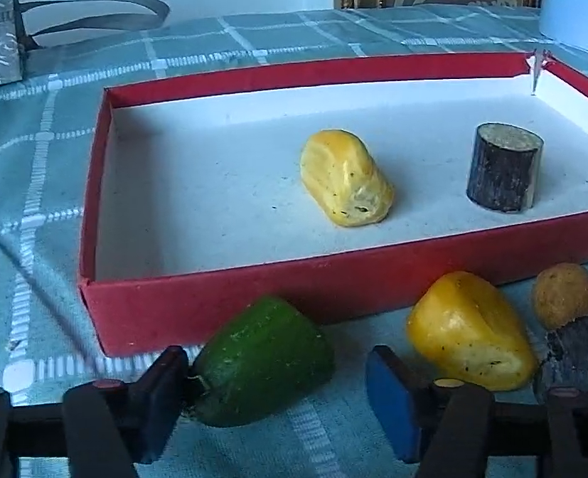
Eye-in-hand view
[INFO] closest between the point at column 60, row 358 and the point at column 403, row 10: the point at column 60, row 358
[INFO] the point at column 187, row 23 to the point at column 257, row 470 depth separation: 16.6 inches
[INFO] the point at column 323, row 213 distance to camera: 9.5 inches
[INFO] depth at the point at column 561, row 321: 6.8 inches
